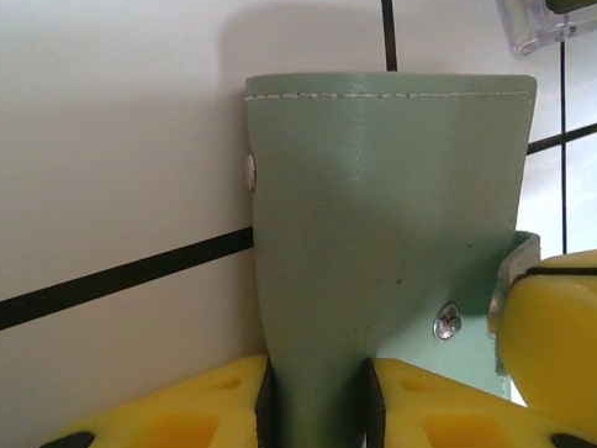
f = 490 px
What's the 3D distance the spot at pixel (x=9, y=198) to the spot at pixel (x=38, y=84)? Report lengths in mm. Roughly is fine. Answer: 16
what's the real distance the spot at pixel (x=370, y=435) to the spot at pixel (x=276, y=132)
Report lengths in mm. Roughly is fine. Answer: 56
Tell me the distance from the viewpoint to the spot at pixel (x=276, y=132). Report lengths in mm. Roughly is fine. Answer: 74
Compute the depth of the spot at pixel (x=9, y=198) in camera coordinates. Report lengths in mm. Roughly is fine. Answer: 67
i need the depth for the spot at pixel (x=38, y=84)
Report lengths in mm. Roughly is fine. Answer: 67
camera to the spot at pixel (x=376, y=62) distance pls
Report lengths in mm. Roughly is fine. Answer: 110
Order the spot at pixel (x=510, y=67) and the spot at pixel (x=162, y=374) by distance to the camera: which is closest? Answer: spot at pixel (x=162, y=374)
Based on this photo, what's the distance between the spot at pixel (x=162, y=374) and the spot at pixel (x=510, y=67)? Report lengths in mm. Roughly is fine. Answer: 134
